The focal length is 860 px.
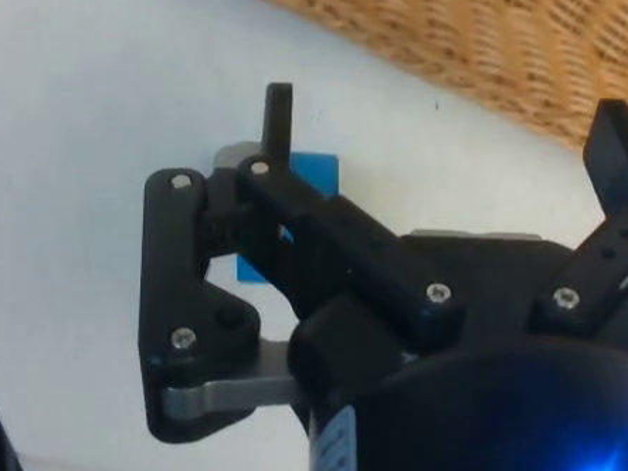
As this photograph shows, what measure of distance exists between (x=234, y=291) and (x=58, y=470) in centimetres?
22.2

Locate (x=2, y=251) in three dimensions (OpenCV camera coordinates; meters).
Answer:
(-0.176, 0.009, 0.493)

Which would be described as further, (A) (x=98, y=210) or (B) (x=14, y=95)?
(A) (x=98, y=210)

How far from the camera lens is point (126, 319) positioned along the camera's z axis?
0.52 m

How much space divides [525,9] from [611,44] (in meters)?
0.04

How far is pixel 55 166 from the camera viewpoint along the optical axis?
1.488ft

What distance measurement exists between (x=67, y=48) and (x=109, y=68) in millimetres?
21

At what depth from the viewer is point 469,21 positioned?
355mm

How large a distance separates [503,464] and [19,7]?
0.36m

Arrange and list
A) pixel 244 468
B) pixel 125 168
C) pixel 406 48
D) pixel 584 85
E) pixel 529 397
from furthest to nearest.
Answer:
pixel 244 468
pixel 125 168
pixel 584 85
pixel 406 48
pixel 529 397

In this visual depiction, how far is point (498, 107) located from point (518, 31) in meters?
0.04

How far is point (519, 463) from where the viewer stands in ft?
0.34

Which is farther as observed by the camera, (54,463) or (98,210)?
(54,463)

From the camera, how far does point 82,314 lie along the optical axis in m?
0.52

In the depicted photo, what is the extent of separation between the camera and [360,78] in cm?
41.6

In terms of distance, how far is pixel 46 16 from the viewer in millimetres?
400

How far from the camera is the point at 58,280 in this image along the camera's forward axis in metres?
0.51

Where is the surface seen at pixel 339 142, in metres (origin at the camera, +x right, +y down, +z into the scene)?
(0.013, -0.048, 0.440)

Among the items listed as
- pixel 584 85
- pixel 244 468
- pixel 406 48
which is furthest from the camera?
pixel 244 468

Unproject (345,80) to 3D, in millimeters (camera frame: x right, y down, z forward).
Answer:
(15, -75, 417)

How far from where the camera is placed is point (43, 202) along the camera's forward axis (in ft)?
1.54

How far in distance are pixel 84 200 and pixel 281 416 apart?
20.6 cm

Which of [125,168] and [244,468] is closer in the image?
[125,168]
